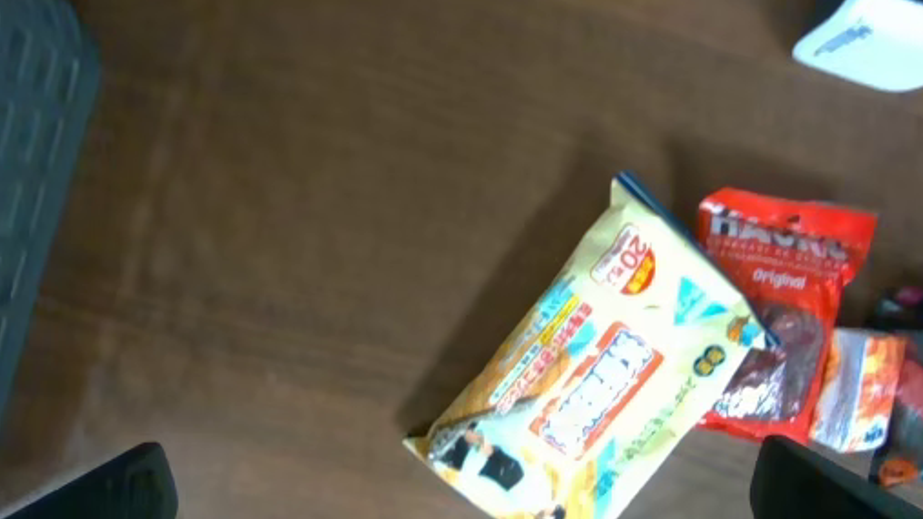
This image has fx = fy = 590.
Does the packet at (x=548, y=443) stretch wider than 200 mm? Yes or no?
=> no
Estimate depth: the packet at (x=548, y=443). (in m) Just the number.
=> 0.348
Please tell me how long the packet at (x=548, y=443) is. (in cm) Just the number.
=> 19.7
